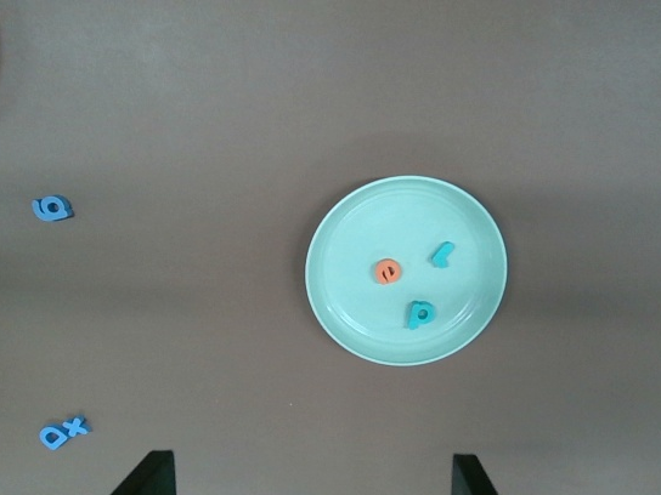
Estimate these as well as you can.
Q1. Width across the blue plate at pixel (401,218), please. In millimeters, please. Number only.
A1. 198

